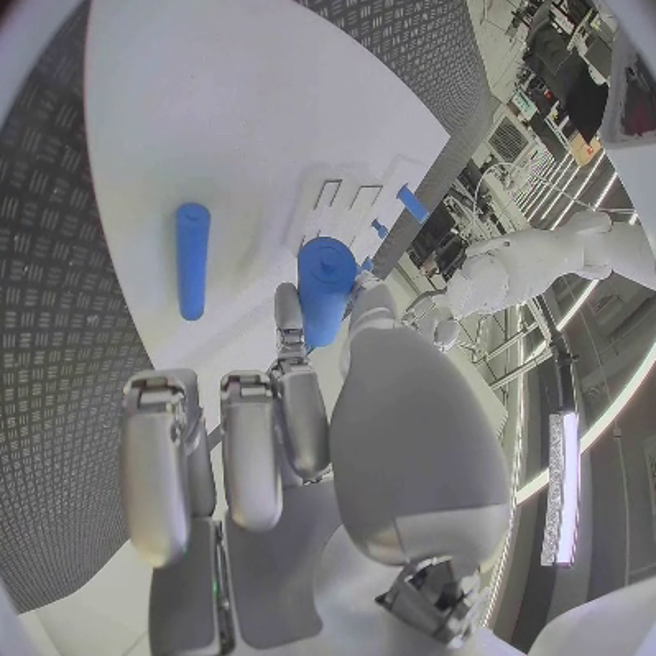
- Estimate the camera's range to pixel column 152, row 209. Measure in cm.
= 6.9
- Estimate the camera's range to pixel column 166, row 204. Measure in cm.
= 7.4
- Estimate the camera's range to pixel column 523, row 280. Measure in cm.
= 30.2
